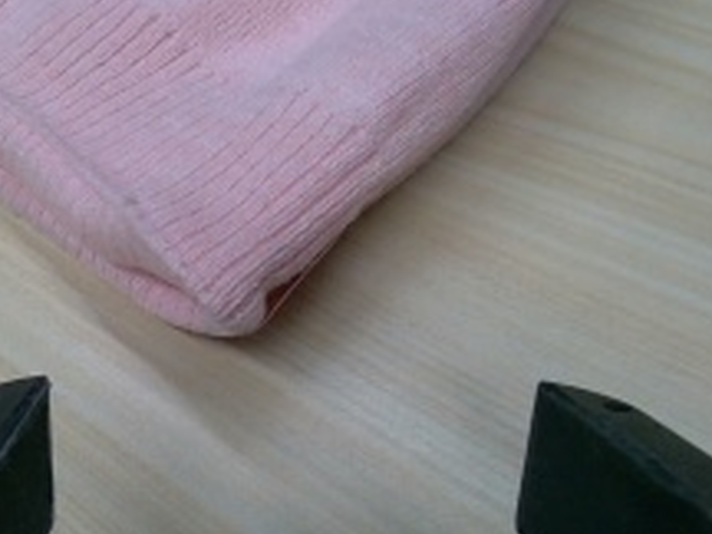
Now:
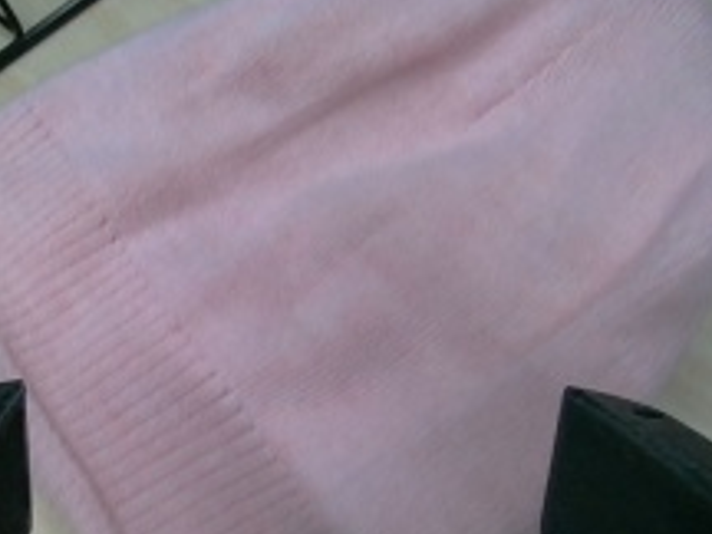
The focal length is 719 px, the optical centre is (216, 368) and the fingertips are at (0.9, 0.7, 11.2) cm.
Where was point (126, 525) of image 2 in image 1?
[83, 146]
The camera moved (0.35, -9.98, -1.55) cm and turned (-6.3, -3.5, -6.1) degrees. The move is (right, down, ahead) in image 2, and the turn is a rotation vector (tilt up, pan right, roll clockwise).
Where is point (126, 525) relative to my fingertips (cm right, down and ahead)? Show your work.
Same point in image 1: (83, 146)
Lens distortion: small
Corrected for the turn = (83, 146) rotated by (6.3, 3.5, 6.1) degrees = (153, 47)
Shift in y = 47 − 525 = -478 px
Pixels from centre = 47 − 368 = -321 px
Depth = (focal length × move down − pixels from centre × move ahead) ÷ shift = (719 × (-9.98) − (-321) × (-1.55)) ÷ (-478) = (-7175.62 − 497.55) ÷ (-478) = -7673.17 ÷ (-478) = 16.1 cm
Right of the camera = (x − centre x) × depth ÷ focal length = (126 − 216) × 16.1 ÷ 719 = -2.0 cm
Down from the camera = (y − centre y) × depth ÷ focal length = (525 − 368) × 16.1 ÷ 719 = 3.5 cm
Offset = (right, down, depth) − fingertips = (-2.0, 3.5, 16.1) − (0.9, 0.7, 11.2) = (-2.9, 2.8, 4.9) cm
Between the fingers? no
